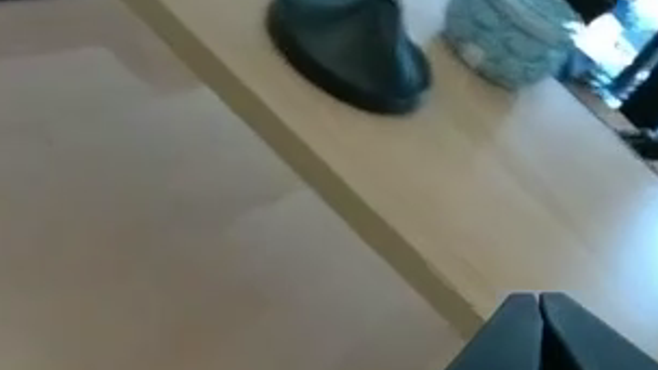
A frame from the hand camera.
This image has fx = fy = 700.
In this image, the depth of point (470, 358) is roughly 78 mm.
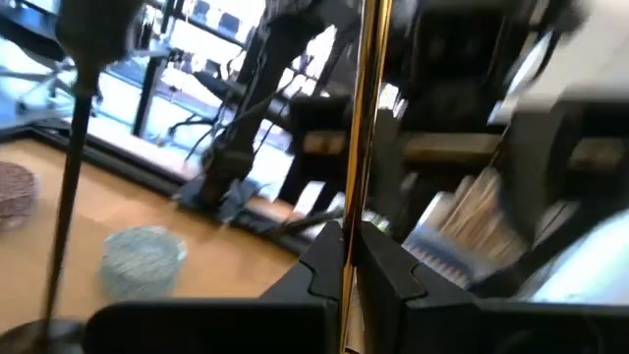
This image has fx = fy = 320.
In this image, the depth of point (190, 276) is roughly 502 mm.
